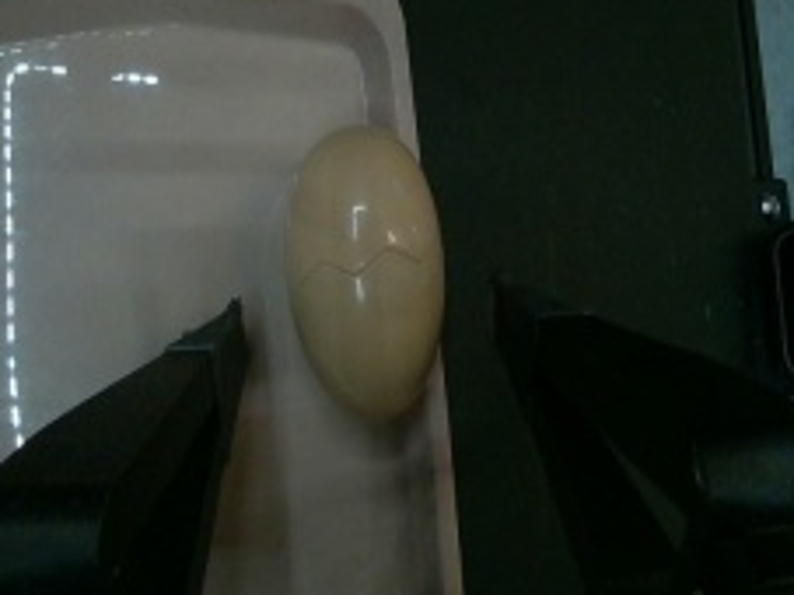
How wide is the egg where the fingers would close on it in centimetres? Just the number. 4.3
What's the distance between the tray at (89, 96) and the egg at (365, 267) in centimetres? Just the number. 9.6
